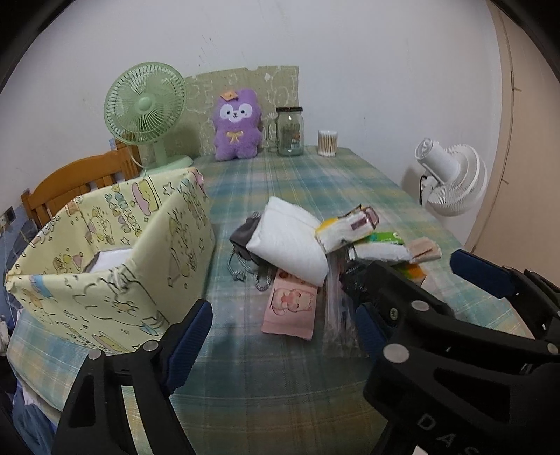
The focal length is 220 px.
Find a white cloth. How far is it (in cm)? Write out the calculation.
Position in the image: (282, 239)
Edge pixels: (259, 222), (325, 255)
Size in pixels = sqrt((325 - 259)^2 + (255 - 222)^2) = 74 px
Real size: about 6.3 cm
Distance from the camera = focal length * real size / size in pixels = 220 * 6.3 / 74 = 18.7 cm
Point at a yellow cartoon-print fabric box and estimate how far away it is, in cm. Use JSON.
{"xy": [121, 307], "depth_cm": 8.5}
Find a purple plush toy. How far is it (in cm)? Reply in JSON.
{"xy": [238, 138], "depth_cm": 51.9}
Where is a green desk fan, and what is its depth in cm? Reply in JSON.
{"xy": [144, 102], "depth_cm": 33.2}
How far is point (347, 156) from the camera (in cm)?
57.0
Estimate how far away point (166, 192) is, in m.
0.198
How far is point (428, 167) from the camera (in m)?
0.548
